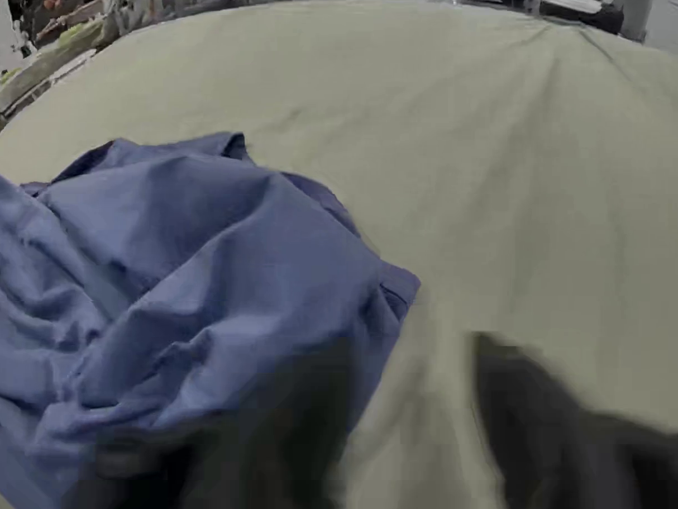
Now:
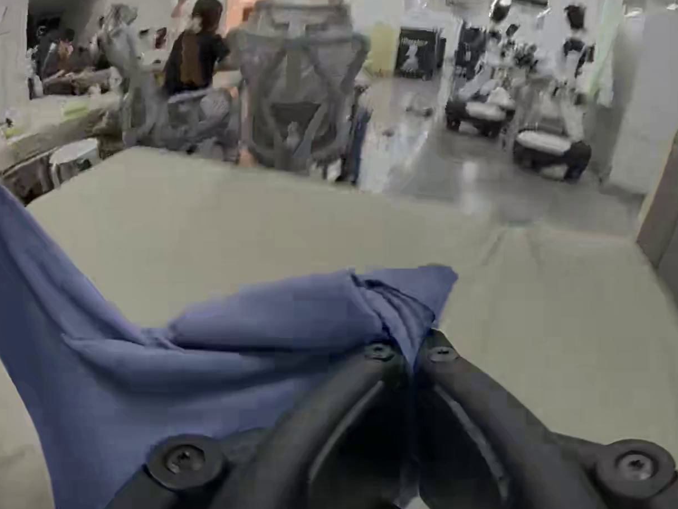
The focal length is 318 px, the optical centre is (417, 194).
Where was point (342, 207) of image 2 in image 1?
[363, 17]
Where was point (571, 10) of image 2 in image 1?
out of view
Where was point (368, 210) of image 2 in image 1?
[394, 17]
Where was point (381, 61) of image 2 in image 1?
out of view
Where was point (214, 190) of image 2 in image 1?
[215, 27]
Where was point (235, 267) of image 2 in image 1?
[235, 60]
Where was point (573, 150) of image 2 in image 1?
[604, 12]
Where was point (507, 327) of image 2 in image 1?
[583, 84]
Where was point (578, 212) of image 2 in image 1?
hidden
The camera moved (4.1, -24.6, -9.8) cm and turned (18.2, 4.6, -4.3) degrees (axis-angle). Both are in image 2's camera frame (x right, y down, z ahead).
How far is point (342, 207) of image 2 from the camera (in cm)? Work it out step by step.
Same point in image 1: (363, 17)
Lens distortion: too large to triangulate
Estimated depth ≈ 84.0 cm
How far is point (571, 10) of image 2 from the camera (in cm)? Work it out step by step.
Same point in image 1: out of view, so can't triangulate
Estimated depth ≈ 222.6 cm
